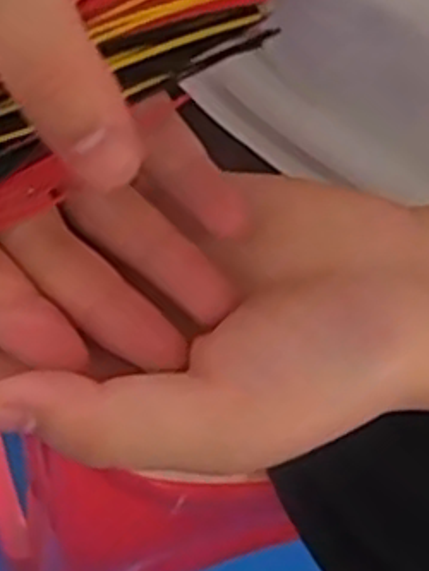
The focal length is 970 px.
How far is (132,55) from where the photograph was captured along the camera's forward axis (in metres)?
0.228

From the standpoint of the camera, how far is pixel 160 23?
23.0 cm

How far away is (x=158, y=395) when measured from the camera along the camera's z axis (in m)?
0.190

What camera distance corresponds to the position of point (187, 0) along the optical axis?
23.2cm

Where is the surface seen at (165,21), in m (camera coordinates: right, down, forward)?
(-0.012, -0.061, 0.231)

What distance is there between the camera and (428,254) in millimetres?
224

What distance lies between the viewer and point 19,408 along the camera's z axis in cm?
18.7

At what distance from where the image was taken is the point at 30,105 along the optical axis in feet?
0.604

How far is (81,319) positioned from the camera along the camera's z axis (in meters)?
0.208

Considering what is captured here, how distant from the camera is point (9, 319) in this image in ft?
0.670
